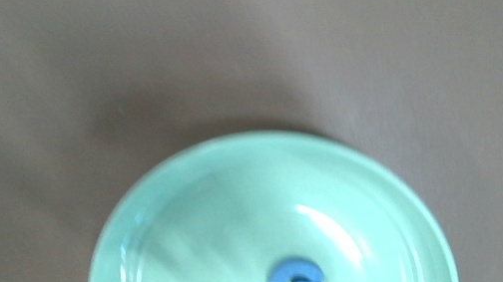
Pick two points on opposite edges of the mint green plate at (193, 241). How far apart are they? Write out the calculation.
Physical span ≈ 18.2 cm
Opposite edges: (101, 234), (458, 281)
Span in pixels = √((458 − 101)² + (281 − 234)²) = 360 px
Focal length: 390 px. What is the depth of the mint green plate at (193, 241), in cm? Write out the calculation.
Distance = focal length × physical span ÷ span in pixels = 390 × 18.2 ÷ 360 = 19.7 cm
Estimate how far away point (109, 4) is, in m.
0.198
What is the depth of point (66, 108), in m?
0.211
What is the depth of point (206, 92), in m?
0.204
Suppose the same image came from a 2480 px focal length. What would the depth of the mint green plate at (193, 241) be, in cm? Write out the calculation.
Distance = focal length × physical span ÷ span in pixels = 2480 × 18.2 ÷ 360 = 125.4 cm
